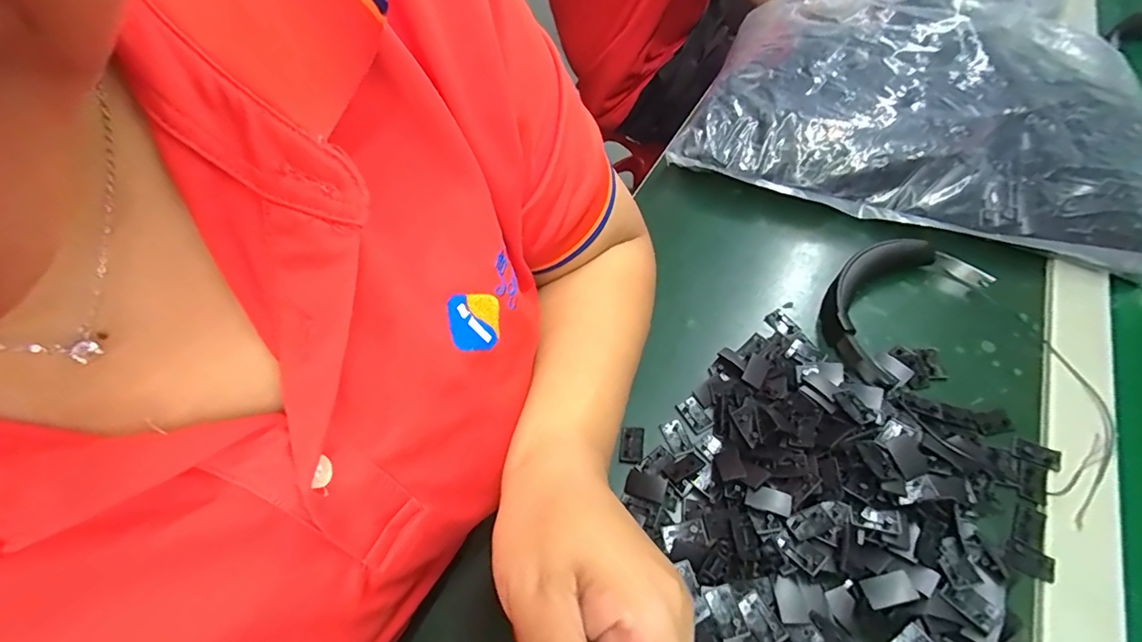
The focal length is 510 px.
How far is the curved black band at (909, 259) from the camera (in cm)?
39.4
